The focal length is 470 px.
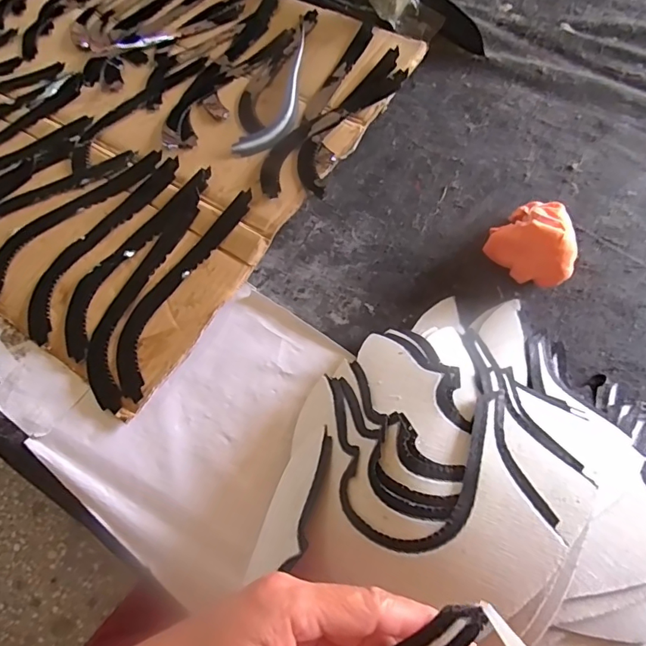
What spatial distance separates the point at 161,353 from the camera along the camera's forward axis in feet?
1.266

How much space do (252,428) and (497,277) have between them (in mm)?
238

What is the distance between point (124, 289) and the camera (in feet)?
1.350

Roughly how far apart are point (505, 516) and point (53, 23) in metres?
0.726

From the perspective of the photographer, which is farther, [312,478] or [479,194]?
[479,194]

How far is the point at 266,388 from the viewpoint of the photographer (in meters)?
0.372

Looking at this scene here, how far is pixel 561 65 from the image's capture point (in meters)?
0.499

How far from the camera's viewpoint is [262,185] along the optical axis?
0.436m

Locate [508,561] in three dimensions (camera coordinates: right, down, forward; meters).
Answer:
(0.096, 0.124, 0.242)

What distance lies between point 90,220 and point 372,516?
372 mm

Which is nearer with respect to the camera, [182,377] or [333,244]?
[182,377]

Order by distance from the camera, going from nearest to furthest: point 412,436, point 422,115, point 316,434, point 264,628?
point 264,628
point 412,436
point 316,434
point 422,115

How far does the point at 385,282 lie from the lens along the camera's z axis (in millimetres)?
403

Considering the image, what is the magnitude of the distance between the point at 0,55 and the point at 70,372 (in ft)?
1.446

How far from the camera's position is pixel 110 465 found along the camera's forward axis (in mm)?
357

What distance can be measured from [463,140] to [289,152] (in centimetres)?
17.4

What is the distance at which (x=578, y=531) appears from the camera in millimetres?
245

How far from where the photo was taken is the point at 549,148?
0.455 m

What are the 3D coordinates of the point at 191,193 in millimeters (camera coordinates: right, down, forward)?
(-123, -121, 438)

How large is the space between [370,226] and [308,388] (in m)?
0.164

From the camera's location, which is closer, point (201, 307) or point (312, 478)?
point (312, 478)

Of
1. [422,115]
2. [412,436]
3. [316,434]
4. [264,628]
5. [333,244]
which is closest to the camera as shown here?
[264,628]

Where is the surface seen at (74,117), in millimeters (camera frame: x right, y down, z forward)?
(-263, -217, 494)
